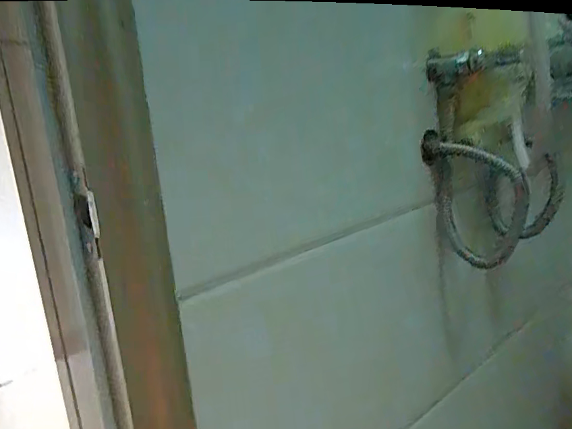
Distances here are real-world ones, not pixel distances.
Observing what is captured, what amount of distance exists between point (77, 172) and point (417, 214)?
0.436m

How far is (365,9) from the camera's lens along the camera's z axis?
0.354 meters

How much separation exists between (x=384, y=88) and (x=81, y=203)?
323mm

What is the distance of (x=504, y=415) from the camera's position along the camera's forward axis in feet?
2.887

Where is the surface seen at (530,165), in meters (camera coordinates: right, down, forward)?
(0.302, -0.060, 0.608)

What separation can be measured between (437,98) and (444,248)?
0.712 ft

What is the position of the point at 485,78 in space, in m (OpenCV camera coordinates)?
(0.237, -0.162, 0.584)

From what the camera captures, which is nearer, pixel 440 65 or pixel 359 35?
pixel 359 35

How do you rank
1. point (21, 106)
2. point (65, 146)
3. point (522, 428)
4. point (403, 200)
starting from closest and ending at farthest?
1. point (65, 146)
2. point (21, 106)
3. point (403, 200)
4. point (522, 428)

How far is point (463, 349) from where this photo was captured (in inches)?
31.45

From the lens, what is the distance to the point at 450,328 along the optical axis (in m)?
0.773

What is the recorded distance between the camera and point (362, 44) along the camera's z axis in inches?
15.36

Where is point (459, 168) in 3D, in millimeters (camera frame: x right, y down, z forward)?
(226, -60, 637)

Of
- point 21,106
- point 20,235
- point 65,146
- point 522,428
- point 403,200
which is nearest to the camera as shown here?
point 65,146

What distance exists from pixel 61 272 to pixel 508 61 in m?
0.536

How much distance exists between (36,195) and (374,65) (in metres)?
0.328

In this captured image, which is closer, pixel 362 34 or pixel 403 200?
pixel 362 34

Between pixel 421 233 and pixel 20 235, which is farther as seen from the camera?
pixel 20 235

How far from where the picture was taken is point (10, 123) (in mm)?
427

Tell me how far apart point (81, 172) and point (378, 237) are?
35.7 cm

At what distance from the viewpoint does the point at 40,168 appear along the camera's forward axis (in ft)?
1.332

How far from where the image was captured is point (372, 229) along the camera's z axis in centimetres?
57.5

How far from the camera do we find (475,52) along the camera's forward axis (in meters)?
0.566
